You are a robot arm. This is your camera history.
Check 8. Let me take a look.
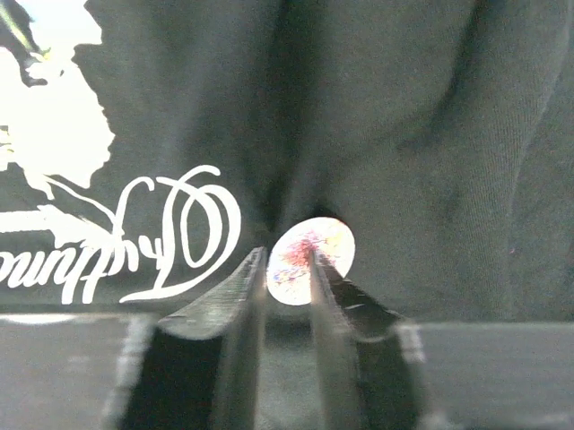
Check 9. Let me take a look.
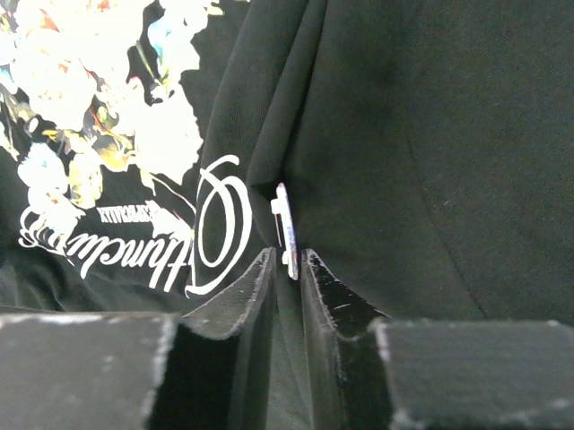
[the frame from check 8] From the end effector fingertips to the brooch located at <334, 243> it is 0.02 m.
